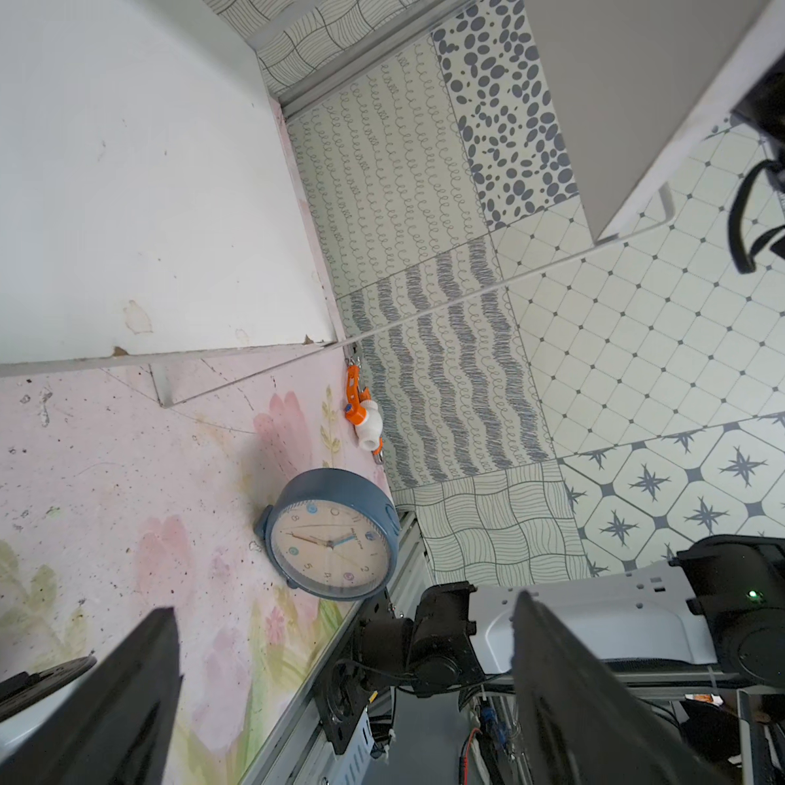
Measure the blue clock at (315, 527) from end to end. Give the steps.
Actual span ≈ 12.4 cm
Endpoints: (265, 510), (396, 555)
Span in the image = √((396 − 265)² + (555 − 510)²) = 139 px
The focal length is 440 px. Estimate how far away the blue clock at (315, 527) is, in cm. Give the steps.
Distance = focal length × actual span ÷ span in the image = 440 × 12.4 ÷ 139 = 39.3 cm
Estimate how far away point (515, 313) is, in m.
0.705
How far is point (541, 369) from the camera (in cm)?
69.8
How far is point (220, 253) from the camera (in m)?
0.207
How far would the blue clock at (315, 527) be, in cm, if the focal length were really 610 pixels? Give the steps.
Distance = focal length × actual span ÷ span in the image = 610 × 12.4 ÷ 139 = 54.4 cm
